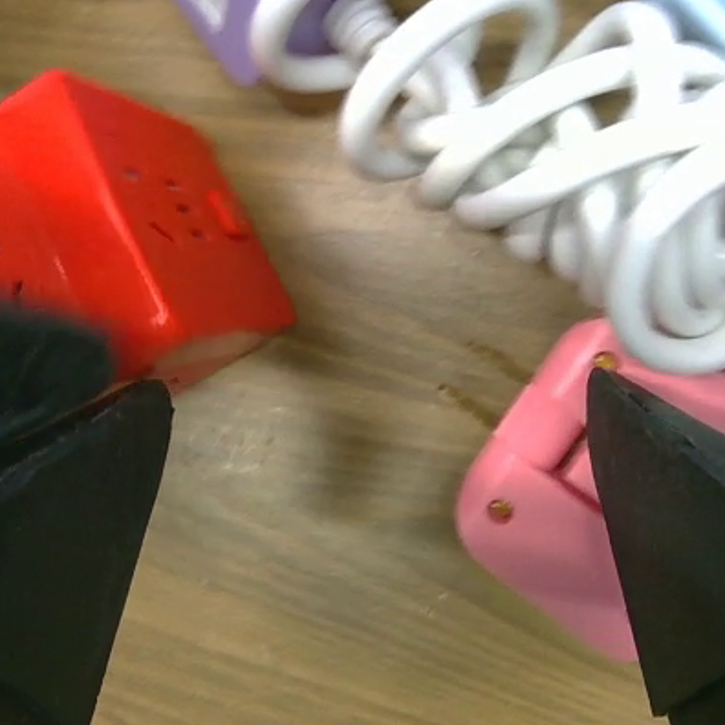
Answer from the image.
Should a helper move the pink round socket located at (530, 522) left or right, as seen here, to put it in line with the gripper?
left
is the red cube adapter left or right of the pink round socket in this picture?
left
Using the pink round socket as the origin, is the red cube adapter up or down along the image's vertical axis?
up
